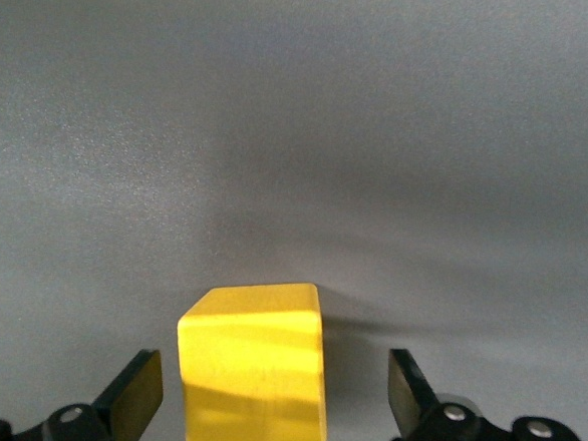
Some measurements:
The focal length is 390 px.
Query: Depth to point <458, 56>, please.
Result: 17.6 centimeters.
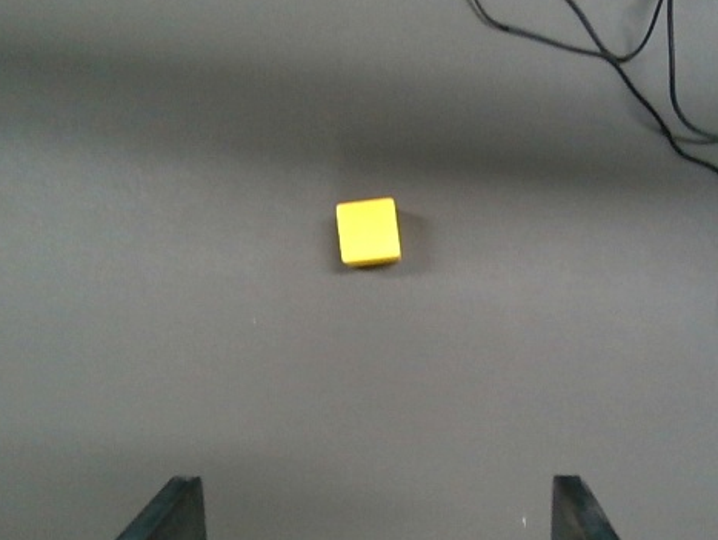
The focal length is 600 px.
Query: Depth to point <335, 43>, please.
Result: 57.4 centimeters.
